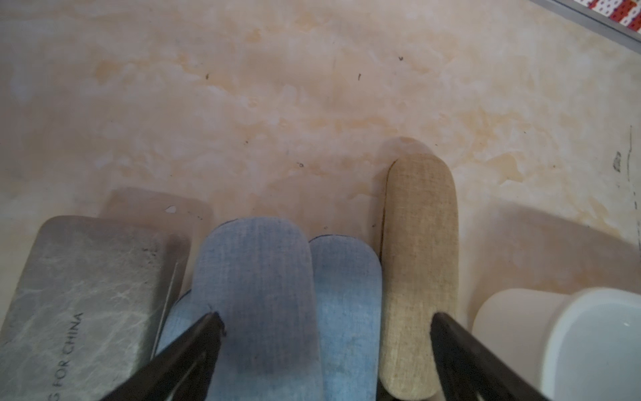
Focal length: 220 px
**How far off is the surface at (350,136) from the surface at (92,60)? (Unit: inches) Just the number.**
7.8

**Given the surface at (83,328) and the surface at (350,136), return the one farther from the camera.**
surface at (350,136)

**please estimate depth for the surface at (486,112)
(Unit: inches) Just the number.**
8.6

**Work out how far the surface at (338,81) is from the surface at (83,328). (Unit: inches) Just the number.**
8.8

